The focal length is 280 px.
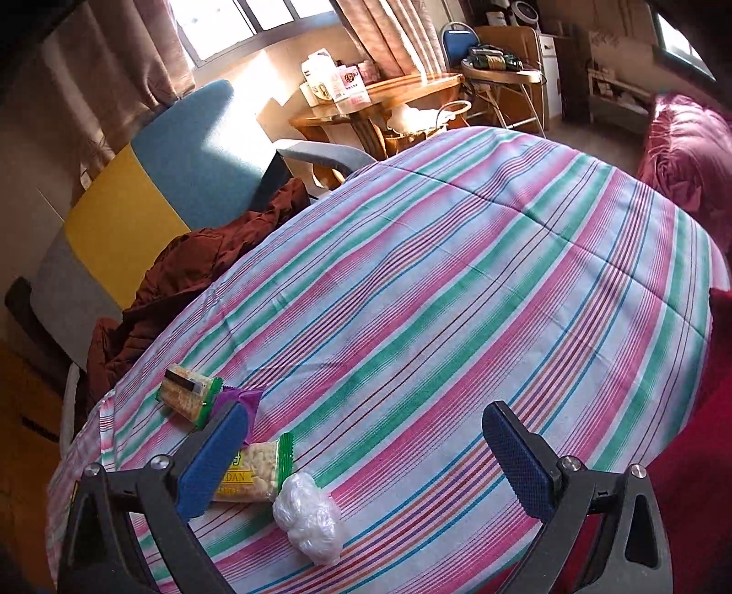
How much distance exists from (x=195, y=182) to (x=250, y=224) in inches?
17.40

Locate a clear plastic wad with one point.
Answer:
(308,516)

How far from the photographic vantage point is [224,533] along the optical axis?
17.0cm

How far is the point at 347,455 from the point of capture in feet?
0.61

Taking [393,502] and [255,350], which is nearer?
[393,502]

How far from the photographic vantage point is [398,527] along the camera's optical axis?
0.474 feet

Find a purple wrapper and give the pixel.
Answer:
[242, 397]

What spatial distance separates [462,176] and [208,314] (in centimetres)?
39.4

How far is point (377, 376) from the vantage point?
8.49 inches

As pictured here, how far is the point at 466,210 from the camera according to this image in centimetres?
28.9

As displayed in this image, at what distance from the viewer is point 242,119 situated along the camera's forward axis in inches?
26.42

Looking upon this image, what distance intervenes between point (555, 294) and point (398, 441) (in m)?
0.17

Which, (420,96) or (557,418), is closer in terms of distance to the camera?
(557,418)

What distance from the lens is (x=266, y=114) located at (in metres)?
0.91

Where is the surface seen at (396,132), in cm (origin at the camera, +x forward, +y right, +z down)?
(81.2, 11.1, -64.6)

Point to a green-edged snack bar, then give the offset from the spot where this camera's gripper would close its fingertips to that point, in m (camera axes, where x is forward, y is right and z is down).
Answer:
(187,395), offset (0.123, -0.192, 0.046)

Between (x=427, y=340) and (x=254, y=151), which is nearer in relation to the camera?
(x=427, y=340)

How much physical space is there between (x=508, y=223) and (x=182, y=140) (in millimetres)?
919

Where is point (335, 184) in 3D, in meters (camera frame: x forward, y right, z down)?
(1.221, -0.139, -0.642)

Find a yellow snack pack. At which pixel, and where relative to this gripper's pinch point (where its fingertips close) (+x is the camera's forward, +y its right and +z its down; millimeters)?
(256, 471), offset (51, -83, 79)

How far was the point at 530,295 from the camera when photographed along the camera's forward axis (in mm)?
206
